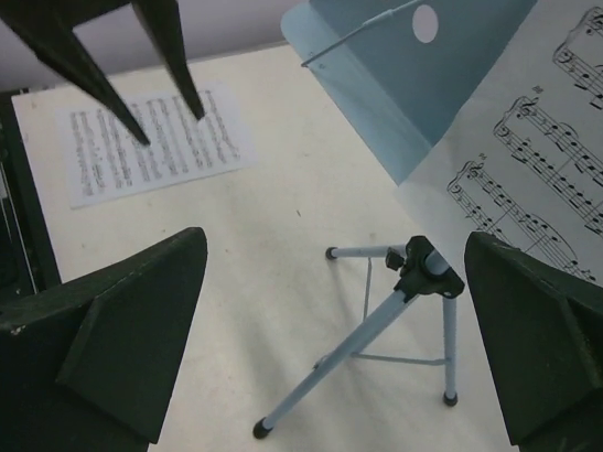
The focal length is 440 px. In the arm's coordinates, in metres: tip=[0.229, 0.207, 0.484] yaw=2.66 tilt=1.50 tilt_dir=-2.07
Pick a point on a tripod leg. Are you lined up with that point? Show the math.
Tripod leg: pixel (394, 305)
Spot straight below the gripper: (254, 426)
Offset right in the picture: about 0.100 m
Offset up in the picture: about 0.068 m
Picture right, in the arm's axes = (cos(yaw), sin(yaw)) = (cos(2.66), sin(2.66)) = (-0.886, 0.463)
Picture up, in the arm's axes = (-sin(yaw), cos(yaw)) = (-0.463, -0.886)
Move = offset right * picture right + offset up * picture up = 0.100 * (-0.886, 0.463) + 0.068 * (-0.463, -0.886) = (-0.120, -0.014) m
Goal = tip + move = (0.229, 0.207) + (-0.120, -0.014) = (0.109, 0.193) m
Length of the move = sqrt((-0.120)^2 + (-0.014)^2) = 0.121 m
Lined up (within 0.02 m)? 0.121 >= 0.02, so no
